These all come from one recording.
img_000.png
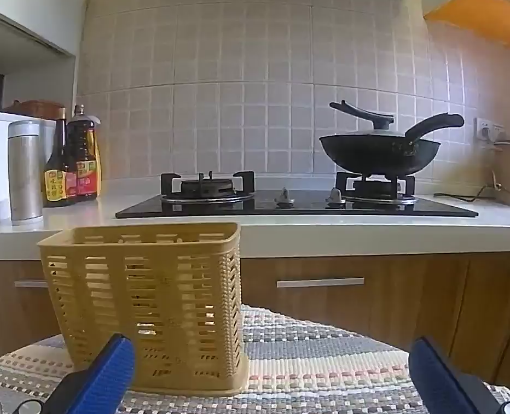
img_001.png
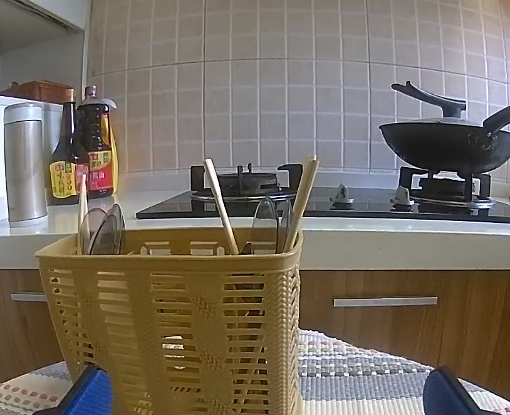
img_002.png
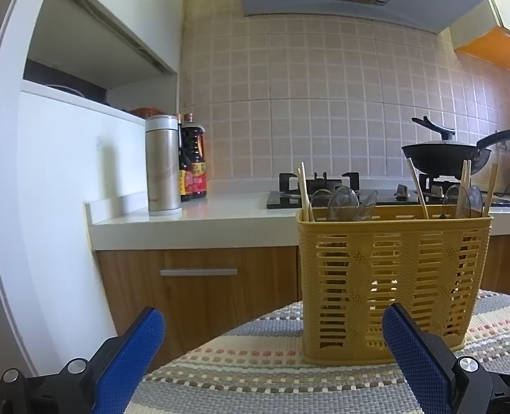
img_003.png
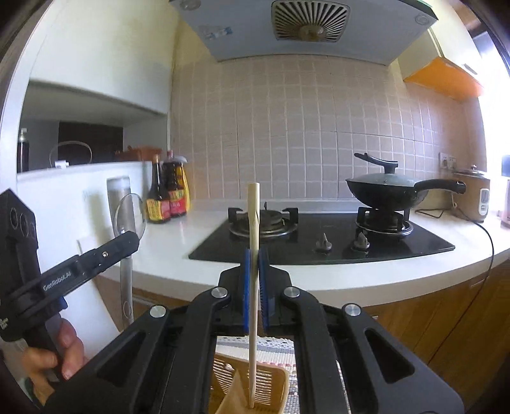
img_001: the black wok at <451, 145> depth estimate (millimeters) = 643
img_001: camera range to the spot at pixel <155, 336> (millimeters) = 230
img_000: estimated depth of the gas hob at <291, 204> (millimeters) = 636
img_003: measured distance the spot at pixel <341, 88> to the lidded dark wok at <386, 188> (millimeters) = 576
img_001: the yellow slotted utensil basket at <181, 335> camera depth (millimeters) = 227
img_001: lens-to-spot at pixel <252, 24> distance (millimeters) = 996
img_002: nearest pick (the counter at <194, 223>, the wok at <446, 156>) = counter
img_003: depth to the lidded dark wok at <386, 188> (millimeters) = 444
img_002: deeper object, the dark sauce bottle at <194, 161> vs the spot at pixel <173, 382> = dark sauce bottle at <194, 161>
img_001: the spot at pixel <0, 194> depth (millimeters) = 665
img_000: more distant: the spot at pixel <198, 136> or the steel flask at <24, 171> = spot at pixel <198, 136>
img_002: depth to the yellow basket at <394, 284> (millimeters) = 202
